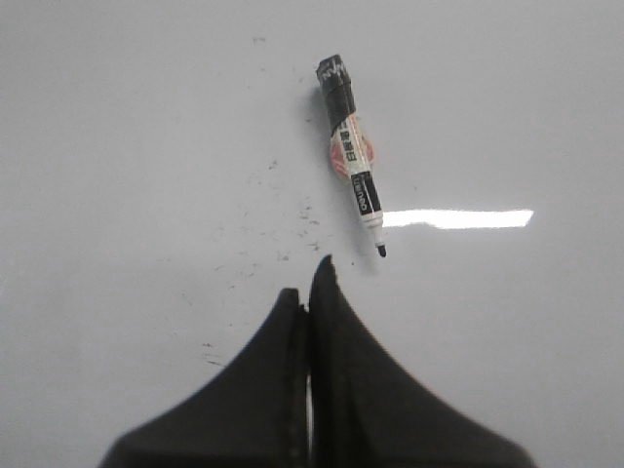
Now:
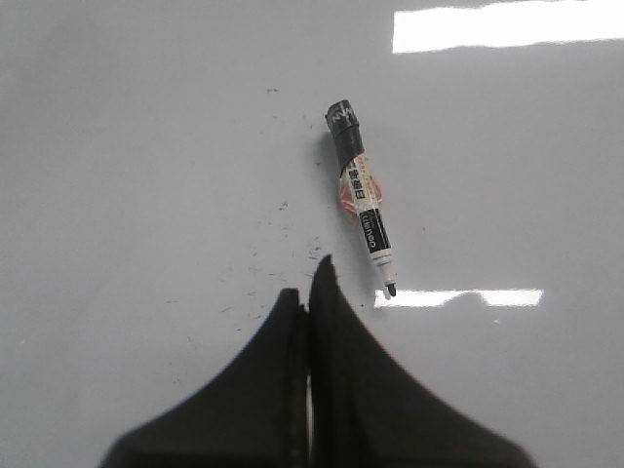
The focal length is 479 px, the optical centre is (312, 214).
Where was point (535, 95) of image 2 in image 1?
[536, 45]
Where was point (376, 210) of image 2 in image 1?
[368, 172]
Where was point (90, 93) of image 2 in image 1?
[65, 42]
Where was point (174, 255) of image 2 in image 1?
[164, 216]
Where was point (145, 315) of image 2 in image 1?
[140, 274]
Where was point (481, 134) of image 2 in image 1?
[477, 87]
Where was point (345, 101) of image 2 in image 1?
[337, 57]
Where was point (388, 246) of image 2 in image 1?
[379, 208]
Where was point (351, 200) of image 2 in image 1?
[342, 161]
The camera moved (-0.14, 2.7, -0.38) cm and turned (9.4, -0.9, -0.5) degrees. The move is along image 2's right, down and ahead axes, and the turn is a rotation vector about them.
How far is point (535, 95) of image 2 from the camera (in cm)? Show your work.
Match in image 1: (536, 45)
Lens distortion: small
Without the rotation = (536, 45) rotated by (-9.4, 0.9, 0.5) degrees = (537, 130)
Parallax in y = 130 − 95 = 35 px
Pixels from centre = 130 − 214 = -84 px
Depth = (focal length × move down − pixels from centre × move ahead) / parallax = (479 × 2.7 − (-84) × (-0.38)) / 35 = (1293.3 − 31.92) / 35 = 1261.38 / 35 = 36.0 cm
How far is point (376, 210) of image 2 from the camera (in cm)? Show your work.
Match in image 1: (368, 172)
Lens distortion: small
Without the rotation = (368, 172) rotated by (-9.4, 0.9, 0.5) degrees = (376, 251)
Parallax in y = 251 − 210 = 41 px
Pixels from centre = 251 − 214 = 37 px
Depth = (focal length × move down − pixels from centre × move ahead) / parallax = (479 × 2.7 − 37 × (-0.38)) / 41 = (1293.3 − (-14.06)) / 41 = 1307.36 / 41 = 31.9 cm
